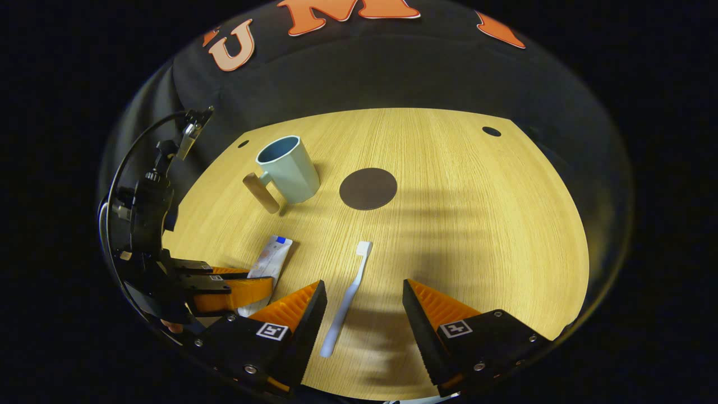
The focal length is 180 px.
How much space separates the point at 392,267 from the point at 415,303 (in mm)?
69

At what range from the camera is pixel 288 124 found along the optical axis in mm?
502

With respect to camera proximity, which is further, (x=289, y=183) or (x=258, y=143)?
(x=258, y=143)

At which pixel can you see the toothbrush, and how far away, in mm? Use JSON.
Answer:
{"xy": [348, 297], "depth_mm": 151}

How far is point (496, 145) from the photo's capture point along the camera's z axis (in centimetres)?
27.3

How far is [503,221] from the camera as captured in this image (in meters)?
0.170

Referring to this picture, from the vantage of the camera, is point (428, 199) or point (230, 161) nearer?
point (428, 199)

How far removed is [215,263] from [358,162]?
0.303m

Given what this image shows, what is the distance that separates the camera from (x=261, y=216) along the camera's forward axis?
0.244m

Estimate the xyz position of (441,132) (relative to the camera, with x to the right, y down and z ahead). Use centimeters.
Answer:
(17.1, -18.1, 32.1)

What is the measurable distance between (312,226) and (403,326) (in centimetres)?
16.5

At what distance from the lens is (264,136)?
1.583 ft

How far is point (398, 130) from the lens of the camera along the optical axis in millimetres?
343

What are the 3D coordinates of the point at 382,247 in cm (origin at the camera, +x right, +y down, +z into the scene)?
(2.4, 4.7, 18.3)

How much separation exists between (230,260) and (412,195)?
279mm

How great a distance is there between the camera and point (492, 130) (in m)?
0.311

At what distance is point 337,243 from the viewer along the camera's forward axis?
0.195 metres
